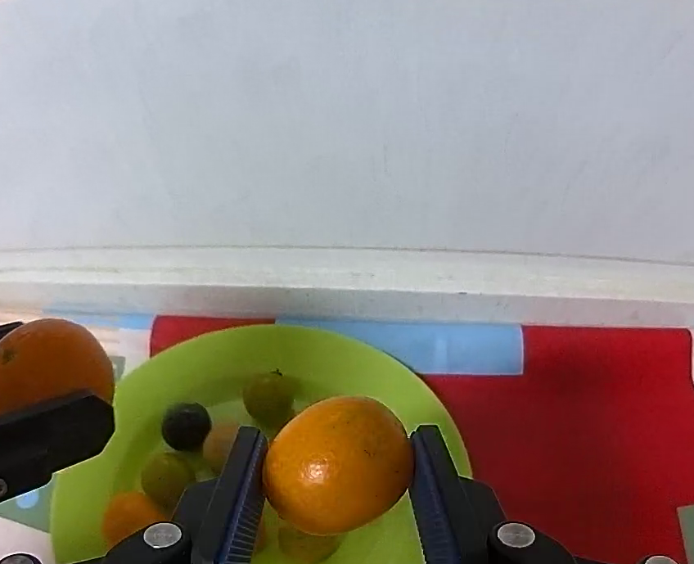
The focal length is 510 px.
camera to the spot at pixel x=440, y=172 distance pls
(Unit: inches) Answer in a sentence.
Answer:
Along the camera's viewing axis, the spot at pixel x=440, y=172 is 10.3 inches out.
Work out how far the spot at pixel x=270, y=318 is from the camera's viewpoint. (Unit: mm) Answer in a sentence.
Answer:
The range from the camera to the spot at pixel x=270, y=318 is 319 millimetres.
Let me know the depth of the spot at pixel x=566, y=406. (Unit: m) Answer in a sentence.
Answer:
The spot at pixel x=566, y=406 lies at roughly 0.266 metres from the camera.
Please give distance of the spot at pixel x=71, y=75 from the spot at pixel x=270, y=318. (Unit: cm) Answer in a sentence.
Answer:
The spot at pixel x=71, y=75 and the spot at pixel x=270, y=318 are 19.4 centimetres apart.
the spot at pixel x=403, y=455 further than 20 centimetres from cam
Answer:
no
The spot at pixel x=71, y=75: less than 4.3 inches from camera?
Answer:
no
